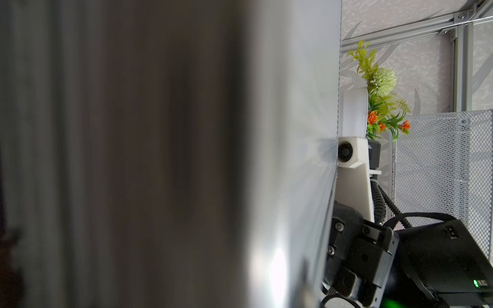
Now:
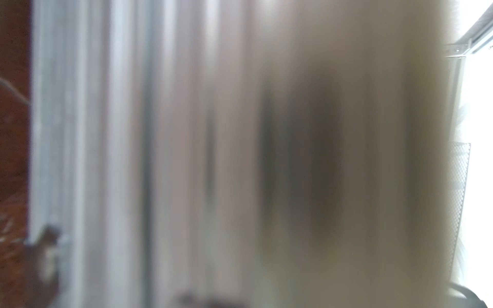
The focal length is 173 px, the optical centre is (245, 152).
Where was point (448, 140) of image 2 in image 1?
moved
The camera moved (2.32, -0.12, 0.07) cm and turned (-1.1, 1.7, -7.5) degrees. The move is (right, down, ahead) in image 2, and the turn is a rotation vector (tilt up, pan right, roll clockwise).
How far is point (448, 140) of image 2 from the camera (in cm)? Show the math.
Match in image 1: it moved, so can't triangulate
Estimated depth ≈ 5.9 cm
